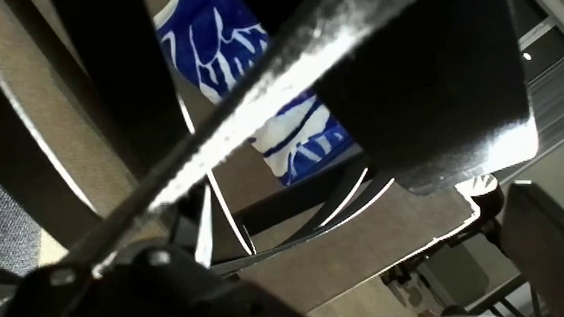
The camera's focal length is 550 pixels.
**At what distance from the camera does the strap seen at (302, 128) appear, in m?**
1.344 m

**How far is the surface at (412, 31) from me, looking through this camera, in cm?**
13.4 cm

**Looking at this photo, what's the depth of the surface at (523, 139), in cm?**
20.0 cm

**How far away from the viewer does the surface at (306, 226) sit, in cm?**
38.4 cm

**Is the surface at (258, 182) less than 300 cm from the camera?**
yes

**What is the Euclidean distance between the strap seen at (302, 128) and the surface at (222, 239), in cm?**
112.9 cm

